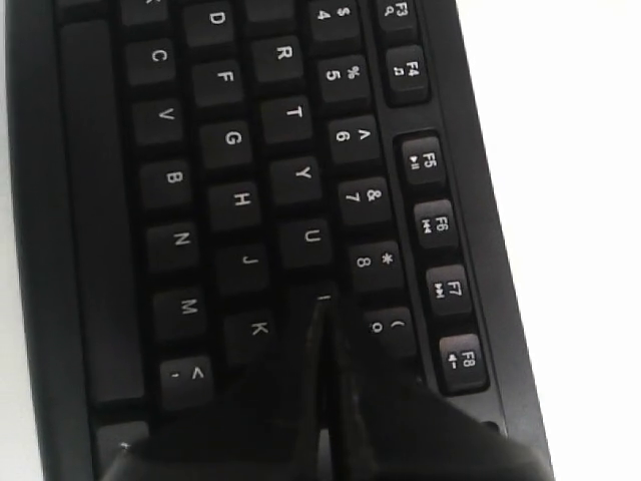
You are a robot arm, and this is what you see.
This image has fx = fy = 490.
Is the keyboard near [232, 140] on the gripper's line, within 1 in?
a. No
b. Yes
a
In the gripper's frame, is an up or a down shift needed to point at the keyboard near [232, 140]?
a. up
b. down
a
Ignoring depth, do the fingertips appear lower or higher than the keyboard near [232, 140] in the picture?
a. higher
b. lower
b
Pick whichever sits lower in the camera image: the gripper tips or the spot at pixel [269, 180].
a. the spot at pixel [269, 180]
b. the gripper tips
b
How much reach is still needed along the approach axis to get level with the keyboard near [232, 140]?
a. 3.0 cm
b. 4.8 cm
b
